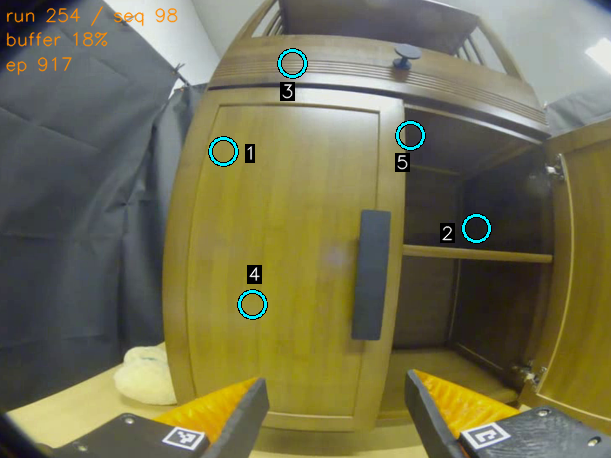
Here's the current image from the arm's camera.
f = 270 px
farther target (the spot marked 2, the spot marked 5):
The spot marked 2.
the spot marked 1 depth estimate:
276 millimeters.
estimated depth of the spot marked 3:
293 millimeters.
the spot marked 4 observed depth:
256 millimeters.
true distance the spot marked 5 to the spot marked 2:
300 millimeters.
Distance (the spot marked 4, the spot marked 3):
338 millimeters.
